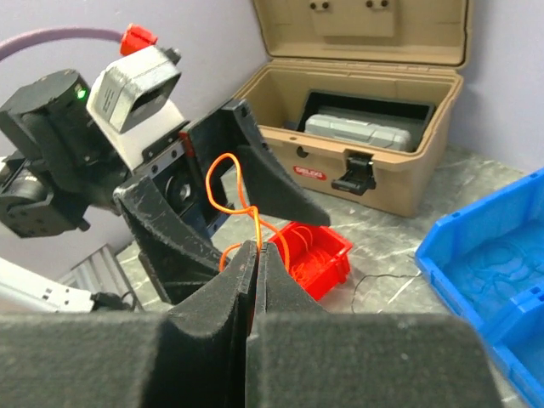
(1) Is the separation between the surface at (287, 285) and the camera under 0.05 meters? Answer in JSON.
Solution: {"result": false}
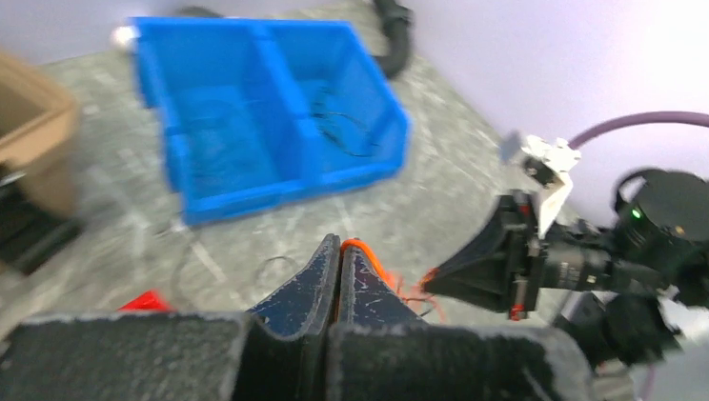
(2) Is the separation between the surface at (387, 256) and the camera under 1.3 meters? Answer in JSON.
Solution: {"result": true}
